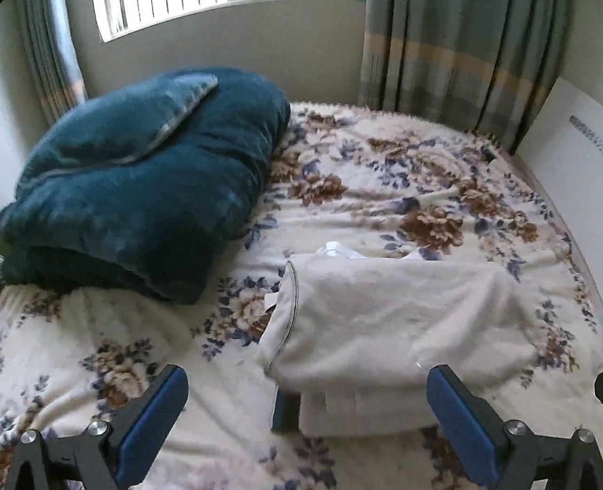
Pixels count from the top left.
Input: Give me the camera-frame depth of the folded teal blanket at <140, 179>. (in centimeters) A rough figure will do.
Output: Maybe 44 cm.
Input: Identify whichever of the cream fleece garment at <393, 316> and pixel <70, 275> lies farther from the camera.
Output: Pixel <70, 275>, I'd say.
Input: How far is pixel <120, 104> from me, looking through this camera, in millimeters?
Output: Roughly 555 mm.
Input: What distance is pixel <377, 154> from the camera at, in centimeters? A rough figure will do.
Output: Close to 81 cm.
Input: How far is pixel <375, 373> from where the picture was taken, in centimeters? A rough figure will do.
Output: About 26 cm from the camera.
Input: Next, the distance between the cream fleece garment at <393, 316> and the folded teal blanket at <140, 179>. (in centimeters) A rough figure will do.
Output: Just about 45 cm.
